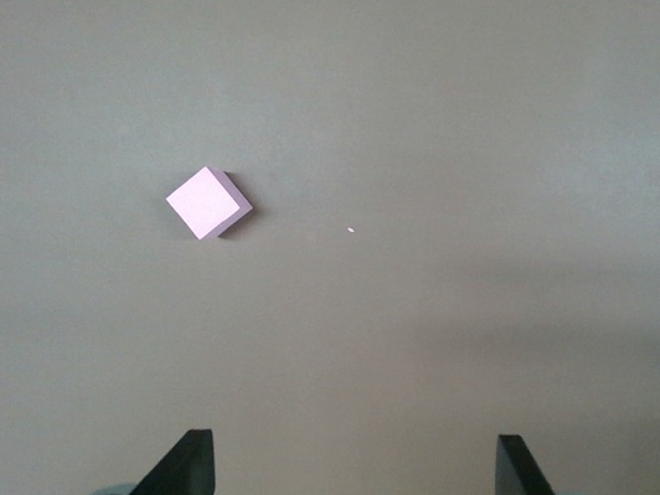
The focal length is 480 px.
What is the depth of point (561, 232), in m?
0.62
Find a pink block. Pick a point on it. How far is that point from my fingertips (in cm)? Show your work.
Where the fingertips would meet: pixel (355, 458), depth ≈ 16.4 cm
Pink block: pixel (206, 202), depth ≈ 53.0 cm
Ahead = object depth − fingertip depth = 53.0 − 16.4 = 36.6 cm
Right of the fingertips ≈ -18.8 cm
Down from the fingertips ≈ -14.4 cm
Distance = √(ahead² + right² + down²) = √(36.6² + (-18.8)² + (-14.4)²) = 43.6 cm
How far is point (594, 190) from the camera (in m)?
0.61
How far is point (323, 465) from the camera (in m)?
0.66
